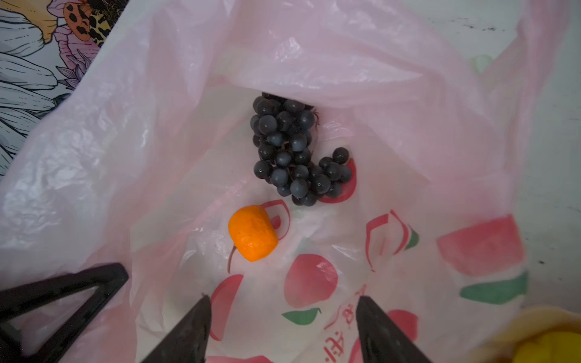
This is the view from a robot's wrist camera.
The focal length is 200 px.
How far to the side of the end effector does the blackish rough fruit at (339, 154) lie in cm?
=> 5.6 centimetres to the right
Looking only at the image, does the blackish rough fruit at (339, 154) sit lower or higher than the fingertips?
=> higher
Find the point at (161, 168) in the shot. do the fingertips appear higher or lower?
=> lower
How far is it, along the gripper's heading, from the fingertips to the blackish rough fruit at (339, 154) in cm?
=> 14.6 centimetres
